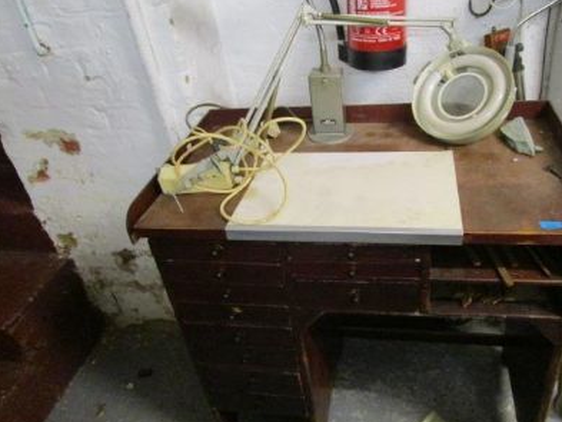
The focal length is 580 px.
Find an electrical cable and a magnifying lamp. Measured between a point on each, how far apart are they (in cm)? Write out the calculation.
Electrical cable: pixel (245, 165), depth ≈ 132.3 cm
Magnifying lamp: pixel (464, 95), depth ≈ 137.9 cm
Gap in the image plane ≈ 53.5 cm
Depth gap = 137.9 - 132.3 = 5.6 cm
Distance = √(gap in the image plane² + depth gap²) = √(53.5² + 5.6²) = 53.8 cm
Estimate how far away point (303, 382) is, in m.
1.411
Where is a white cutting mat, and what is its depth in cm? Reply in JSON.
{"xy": [355, 200], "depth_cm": 119.7}
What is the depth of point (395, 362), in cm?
184.5
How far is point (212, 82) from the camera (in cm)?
160.0
